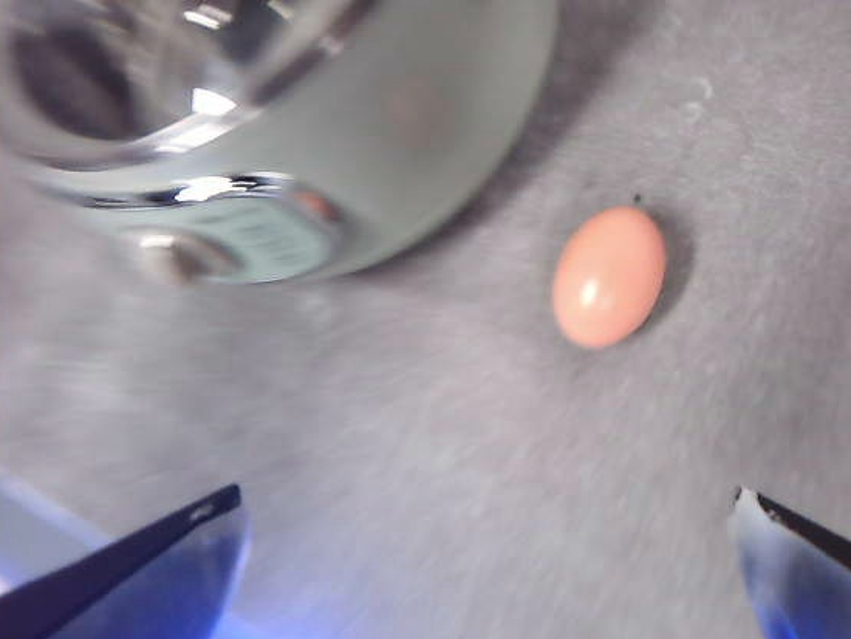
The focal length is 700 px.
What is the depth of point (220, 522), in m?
0.111
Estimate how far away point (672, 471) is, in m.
0.287
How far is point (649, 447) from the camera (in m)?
0.292
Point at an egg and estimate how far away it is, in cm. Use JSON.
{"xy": [611, 262], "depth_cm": 27.8}
